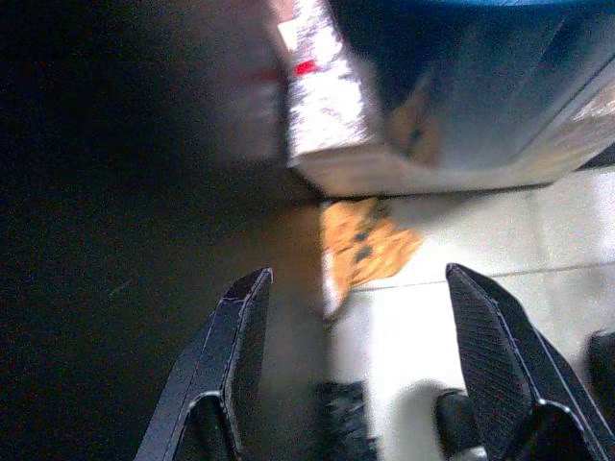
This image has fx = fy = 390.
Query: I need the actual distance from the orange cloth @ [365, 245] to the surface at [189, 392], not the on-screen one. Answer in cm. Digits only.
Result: 62.1
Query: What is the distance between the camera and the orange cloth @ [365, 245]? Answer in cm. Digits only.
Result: 68.0
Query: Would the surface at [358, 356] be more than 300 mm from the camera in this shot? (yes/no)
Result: Yes
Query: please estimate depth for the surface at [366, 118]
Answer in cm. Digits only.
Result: 39.4
